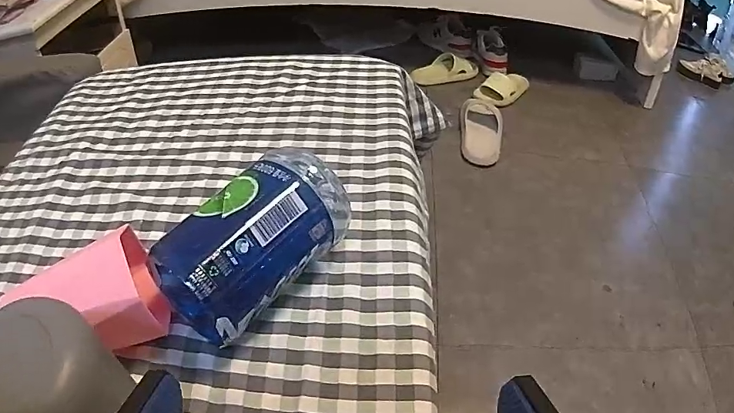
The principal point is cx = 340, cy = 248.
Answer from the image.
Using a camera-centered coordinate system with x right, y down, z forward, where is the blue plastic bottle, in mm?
(-34, -18, 250)
